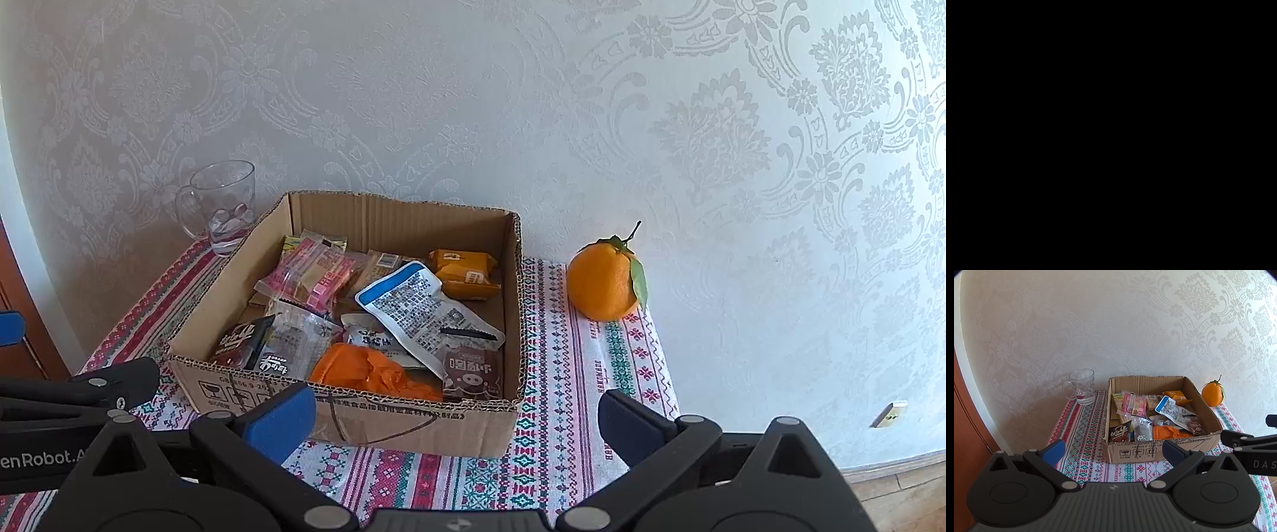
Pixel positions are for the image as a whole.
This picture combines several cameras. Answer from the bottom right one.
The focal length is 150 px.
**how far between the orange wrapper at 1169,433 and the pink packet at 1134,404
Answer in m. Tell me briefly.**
Around 0.113 m, point to point.

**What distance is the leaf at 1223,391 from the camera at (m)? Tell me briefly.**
The camera is 0.399 m from the leaf at 1223,391.

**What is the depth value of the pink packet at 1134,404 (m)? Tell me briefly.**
It's about 0.373 m away.

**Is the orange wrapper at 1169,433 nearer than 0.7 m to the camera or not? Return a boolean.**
True

